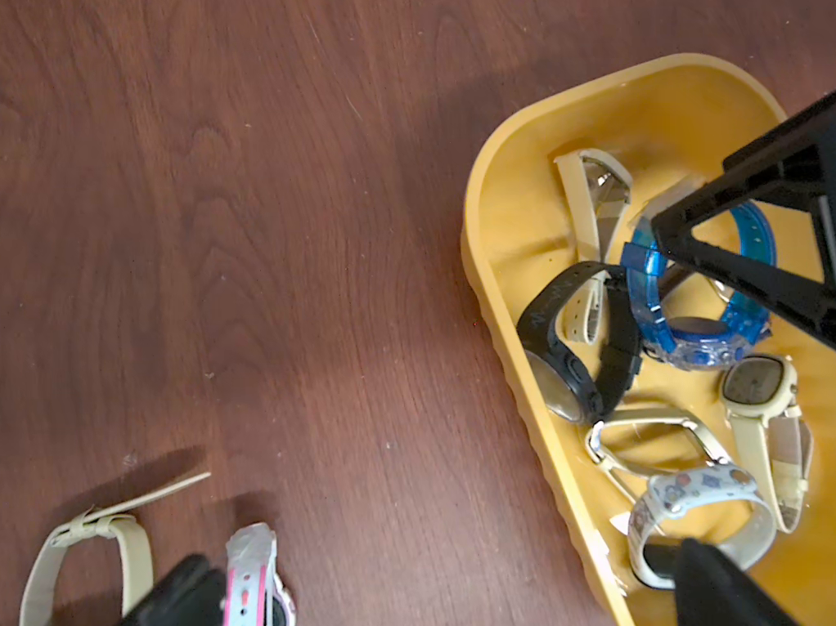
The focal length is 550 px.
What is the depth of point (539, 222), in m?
0.288
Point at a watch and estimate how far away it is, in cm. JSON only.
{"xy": [584, 398], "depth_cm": 25.4}
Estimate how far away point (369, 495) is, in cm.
25.4
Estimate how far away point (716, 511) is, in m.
0.274
